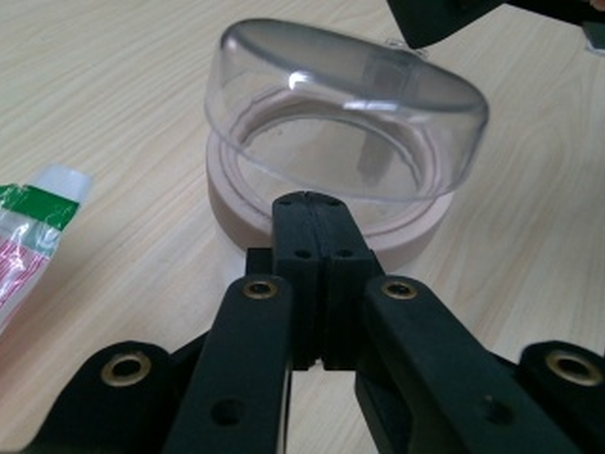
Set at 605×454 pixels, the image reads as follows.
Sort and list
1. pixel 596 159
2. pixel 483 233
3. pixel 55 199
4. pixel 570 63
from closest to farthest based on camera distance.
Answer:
pixel 55 199 < pixel 483 233 < pixel 596 159 < pixel 570 63

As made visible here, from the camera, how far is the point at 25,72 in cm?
29.3

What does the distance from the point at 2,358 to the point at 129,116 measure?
16.8 cm

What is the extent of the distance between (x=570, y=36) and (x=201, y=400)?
46.3cm

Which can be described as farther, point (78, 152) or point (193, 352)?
point (78, 152)

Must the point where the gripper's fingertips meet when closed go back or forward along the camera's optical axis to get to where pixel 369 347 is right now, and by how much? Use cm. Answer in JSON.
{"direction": "back", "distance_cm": 3.3}

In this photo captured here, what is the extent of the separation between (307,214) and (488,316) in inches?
5.74

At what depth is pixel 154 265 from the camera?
0.677ft

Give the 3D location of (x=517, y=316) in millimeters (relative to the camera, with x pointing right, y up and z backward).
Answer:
(106, -44, -209)

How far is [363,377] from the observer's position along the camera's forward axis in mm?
82

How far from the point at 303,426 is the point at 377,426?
0.356 ft

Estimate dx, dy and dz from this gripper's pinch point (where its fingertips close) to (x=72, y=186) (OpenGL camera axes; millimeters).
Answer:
(-88, 17, -35)

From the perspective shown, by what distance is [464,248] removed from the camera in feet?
0.76

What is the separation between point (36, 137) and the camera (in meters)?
0.25

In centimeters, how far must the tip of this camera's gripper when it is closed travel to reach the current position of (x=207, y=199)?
13.8

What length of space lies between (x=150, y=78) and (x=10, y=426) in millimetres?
238

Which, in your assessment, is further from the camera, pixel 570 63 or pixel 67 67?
pixel 570 63

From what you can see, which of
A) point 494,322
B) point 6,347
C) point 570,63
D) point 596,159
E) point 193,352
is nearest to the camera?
point 193,352

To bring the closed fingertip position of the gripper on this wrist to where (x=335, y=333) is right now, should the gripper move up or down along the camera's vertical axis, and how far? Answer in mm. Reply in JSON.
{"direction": "down", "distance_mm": 20}

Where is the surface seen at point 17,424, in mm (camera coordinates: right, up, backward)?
(-115, -80, -158)

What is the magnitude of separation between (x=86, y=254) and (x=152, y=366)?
0.569 ft

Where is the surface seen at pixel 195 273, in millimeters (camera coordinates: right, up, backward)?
(-55, -24, -206)

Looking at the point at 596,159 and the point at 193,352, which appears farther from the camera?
the point at 596,159

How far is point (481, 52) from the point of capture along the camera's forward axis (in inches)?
14.05

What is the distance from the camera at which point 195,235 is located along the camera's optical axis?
0.721 feet

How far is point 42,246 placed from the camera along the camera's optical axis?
13.8 cm

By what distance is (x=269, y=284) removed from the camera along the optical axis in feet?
0.25
